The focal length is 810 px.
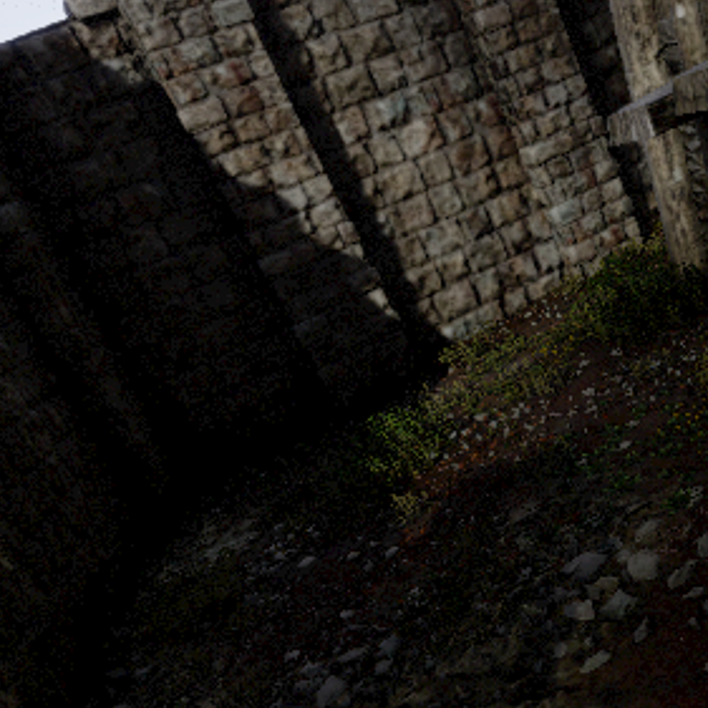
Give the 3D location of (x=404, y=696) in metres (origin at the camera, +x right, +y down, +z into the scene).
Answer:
(0.34, 2.04, 4.83)

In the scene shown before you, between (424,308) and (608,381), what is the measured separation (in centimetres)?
450

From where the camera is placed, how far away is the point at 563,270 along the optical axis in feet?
41.0

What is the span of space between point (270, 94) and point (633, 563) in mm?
7907

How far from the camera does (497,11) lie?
1126cm

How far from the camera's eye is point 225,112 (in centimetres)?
1053

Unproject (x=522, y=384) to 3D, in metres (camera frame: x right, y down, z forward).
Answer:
(1.83, 0.32, 8.38)

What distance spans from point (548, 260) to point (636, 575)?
835cm

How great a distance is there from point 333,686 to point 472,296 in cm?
775

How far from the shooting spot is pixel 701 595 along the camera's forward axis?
419 cm

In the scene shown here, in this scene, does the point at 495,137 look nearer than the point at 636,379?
No

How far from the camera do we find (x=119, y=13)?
1046 cm

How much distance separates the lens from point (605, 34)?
40.1ft

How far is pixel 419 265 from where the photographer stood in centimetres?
1184

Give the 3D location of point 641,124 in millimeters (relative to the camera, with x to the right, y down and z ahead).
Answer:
(1085, -862, 2871)

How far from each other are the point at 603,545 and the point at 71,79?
8492mm

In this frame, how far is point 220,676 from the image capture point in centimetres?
608

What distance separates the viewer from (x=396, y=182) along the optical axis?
457 inches

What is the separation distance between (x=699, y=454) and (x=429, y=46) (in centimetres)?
793
